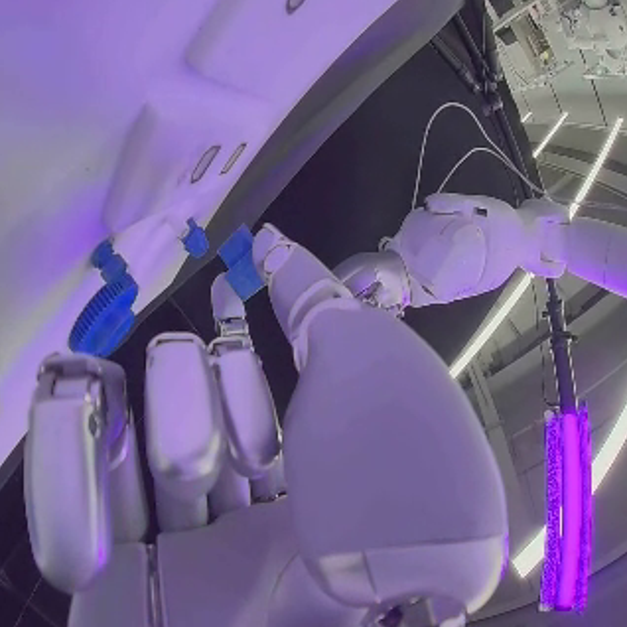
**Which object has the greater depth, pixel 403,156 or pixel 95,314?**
pixel 403,156

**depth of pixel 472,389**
2.713 m

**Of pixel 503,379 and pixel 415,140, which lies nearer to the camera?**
pixel 415,140

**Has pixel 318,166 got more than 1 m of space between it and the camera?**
no

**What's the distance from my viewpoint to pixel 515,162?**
0.544 m

